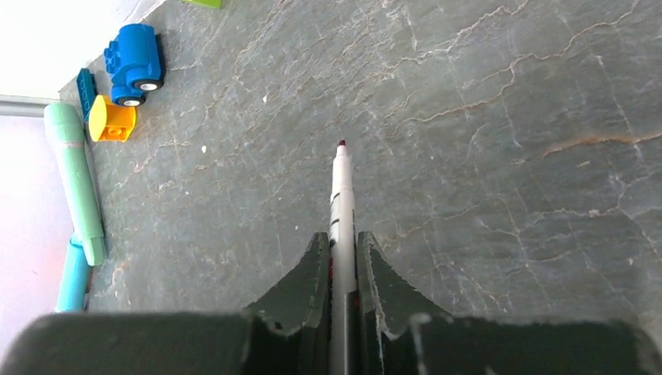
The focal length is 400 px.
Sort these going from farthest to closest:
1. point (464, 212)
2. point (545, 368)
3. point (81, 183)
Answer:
point (81, 183), point (464, 212), point (545, 368)

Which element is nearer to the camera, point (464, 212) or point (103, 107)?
point (464, 212)

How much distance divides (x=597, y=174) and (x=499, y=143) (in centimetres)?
4.2

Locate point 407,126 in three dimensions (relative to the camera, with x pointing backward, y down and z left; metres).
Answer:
(-0.212, -0.032, -0.041)

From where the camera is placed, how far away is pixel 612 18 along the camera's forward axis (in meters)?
0.145

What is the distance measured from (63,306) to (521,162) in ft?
2.343

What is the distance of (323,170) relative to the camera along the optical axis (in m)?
0.259

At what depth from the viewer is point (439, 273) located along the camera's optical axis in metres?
0.204

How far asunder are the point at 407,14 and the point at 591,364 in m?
0.206

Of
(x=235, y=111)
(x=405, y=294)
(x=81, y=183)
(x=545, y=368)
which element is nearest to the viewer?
(x=545, y=368)

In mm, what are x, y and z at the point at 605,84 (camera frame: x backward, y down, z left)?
(-148, -39, -105)

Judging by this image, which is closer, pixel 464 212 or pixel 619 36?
pixel 619 36

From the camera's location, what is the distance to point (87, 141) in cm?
59.7

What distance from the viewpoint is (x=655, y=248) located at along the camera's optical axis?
140 millimetres

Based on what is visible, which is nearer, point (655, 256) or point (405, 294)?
point (405, 294)

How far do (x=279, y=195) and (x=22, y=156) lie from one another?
25.45 inches

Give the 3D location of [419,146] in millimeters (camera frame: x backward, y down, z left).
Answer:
(-207, -21, -47)

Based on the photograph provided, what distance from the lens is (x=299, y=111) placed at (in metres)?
0.271

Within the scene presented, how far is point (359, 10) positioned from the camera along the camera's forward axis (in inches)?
9.03

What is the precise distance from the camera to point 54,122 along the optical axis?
0.573 metres

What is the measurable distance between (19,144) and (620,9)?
0.852m

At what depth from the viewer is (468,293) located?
0.193 meters

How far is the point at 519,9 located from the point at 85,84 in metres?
0.557
